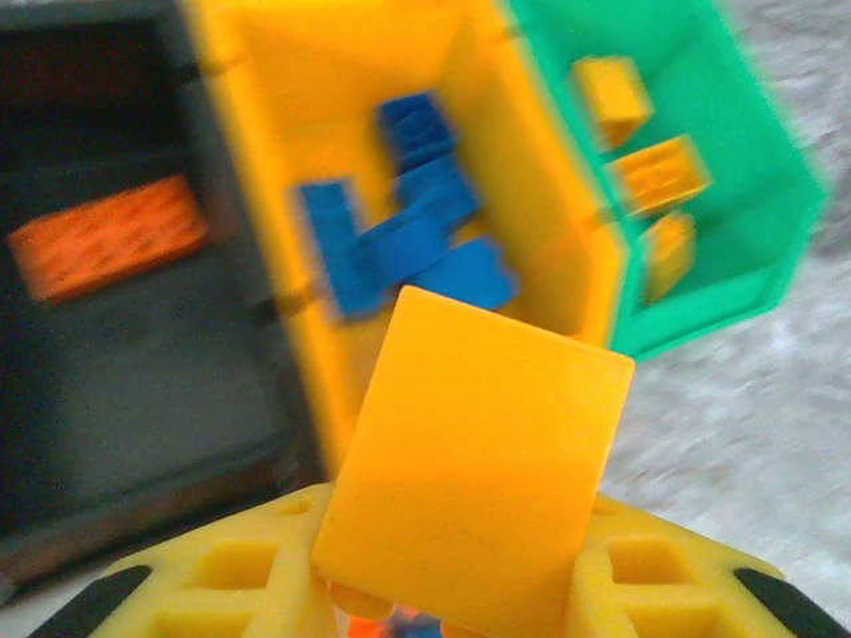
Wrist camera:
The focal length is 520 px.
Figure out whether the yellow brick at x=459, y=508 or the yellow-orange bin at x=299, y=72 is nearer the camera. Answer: the yellow brick
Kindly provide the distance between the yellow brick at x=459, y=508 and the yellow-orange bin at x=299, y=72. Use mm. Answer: 220 mm or so.
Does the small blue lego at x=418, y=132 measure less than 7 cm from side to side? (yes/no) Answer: yes
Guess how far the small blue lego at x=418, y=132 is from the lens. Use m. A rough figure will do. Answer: The small blue lego at x=418, y=132 sits about 0.26 m away.
